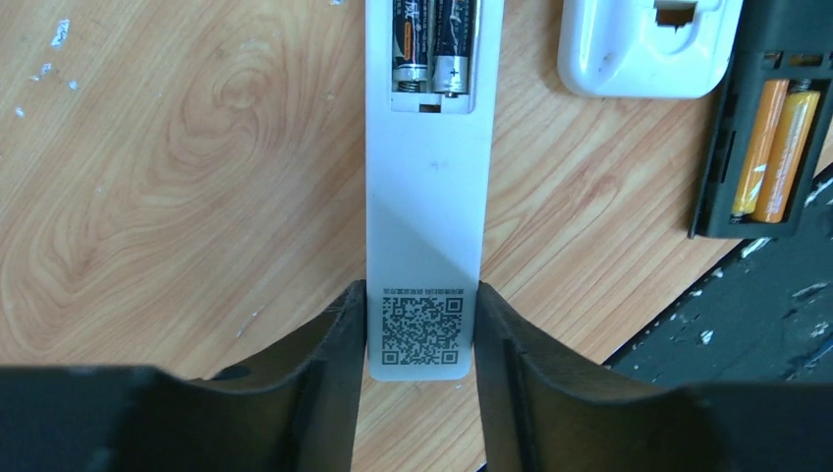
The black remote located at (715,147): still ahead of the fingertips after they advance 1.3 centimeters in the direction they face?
Yes.
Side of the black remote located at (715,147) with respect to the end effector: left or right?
Right.
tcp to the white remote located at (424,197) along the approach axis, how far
Approximately 0.5 centimeters.
